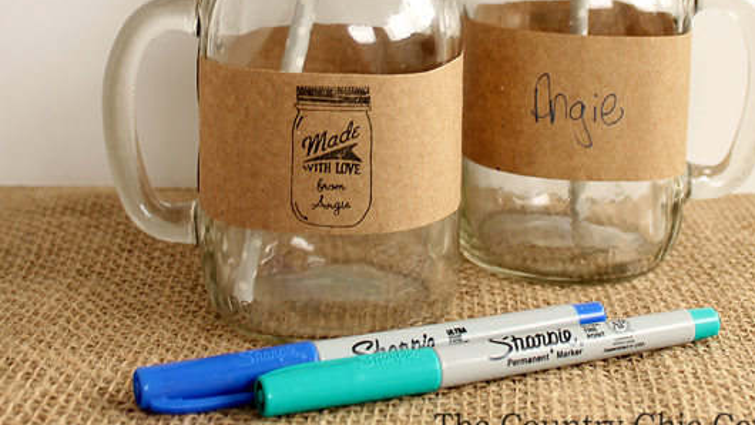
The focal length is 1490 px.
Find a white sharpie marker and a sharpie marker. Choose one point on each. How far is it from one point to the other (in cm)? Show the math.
White sharpie marker: pixel (473, 361), depth ≈ 41.2 cm
Sharpie marker: pixel (250, 367), depth ≈ 40.3 cm
Gap across the image ≈ 6.1 cm
Depth gap = 41.2 - 40.3 = 0.9 cm
Distance = sqrt(gap across the image^2 + depth gap^2) = sqrt(6.1^2 + 0.9^2) = 6.2 cm
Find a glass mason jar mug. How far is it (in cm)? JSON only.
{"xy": [314, 106], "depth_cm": 42.2}
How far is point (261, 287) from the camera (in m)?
0.442
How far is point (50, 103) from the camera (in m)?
0.559
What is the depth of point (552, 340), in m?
0.425
